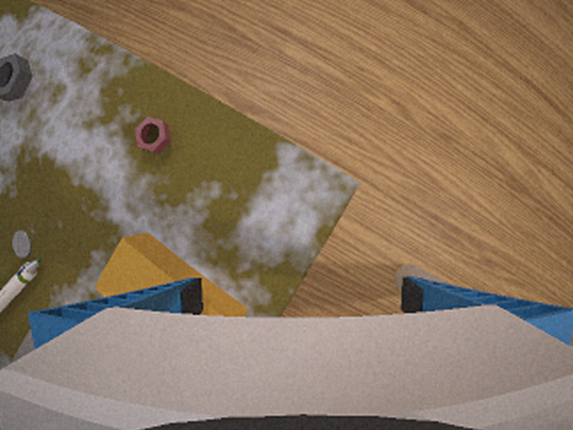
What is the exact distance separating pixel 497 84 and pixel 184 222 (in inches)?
44.14

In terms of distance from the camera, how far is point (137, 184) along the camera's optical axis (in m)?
0.208

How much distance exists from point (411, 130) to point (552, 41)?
0.733 meters

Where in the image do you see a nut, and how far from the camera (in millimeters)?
(145, 131), 203 millimeters

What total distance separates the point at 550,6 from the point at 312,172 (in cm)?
145.3

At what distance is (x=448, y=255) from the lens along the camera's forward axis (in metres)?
0.958

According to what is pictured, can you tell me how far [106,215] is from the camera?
21.0cm

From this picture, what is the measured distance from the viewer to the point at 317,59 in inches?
37.39

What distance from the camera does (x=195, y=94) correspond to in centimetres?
20.5

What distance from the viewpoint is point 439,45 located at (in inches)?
36.82

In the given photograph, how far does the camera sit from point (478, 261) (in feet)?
3.136

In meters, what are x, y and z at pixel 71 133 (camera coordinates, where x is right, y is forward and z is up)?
(-0.151, 0.209, 0.054)

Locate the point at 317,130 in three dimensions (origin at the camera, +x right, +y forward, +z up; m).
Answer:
(0.086, 0.957, 0.237)

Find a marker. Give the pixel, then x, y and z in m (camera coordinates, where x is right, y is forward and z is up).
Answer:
(6, 296), at (-0.214, 0.204, -0.066)

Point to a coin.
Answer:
[22, 245]

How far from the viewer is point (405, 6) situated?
0.934 metres
